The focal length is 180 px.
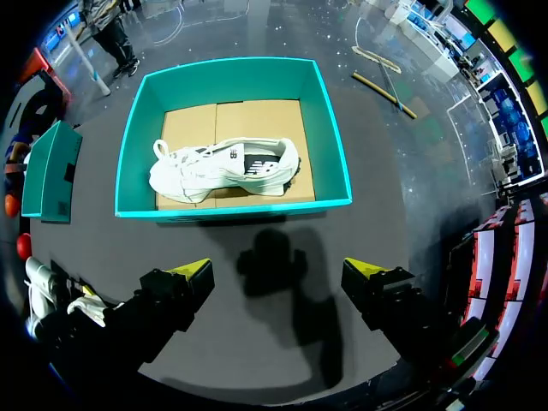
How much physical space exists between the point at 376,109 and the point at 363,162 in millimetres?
224

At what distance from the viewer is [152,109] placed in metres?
0.304

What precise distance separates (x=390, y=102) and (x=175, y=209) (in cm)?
219.7

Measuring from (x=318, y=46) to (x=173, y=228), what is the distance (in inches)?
64.10

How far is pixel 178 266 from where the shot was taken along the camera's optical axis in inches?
12.88

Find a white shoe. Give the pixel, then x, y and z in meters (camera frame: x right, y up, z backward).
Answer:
[224,168], at (-0.076, 0.045, -0.261)

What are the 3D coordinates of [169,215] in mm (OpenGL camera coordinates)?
(-142, -23, -213)

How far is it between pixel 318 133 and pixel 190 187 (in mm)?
254

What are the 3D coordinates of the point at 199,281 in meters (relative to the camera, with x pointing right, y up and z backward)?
(-0.042, -0.046, -0.086)

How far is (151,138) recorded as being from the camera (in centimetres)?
32.0

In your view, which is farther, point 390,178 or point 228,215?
point 390,178

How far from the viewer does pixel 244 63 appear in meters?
0.286

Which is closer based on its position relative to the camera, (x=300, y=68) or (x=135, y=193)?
(x=135, y=193)

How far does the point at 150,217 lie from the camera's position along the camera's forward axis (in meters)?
0.211

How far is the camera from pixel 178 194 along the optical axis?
11.66 inches

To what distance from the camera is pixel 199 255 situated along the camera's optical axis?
33.7 cm

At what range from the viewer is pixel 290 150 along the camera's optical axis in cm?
25.8

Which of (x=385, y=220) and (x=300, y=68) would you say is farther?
(x=385, y=220)
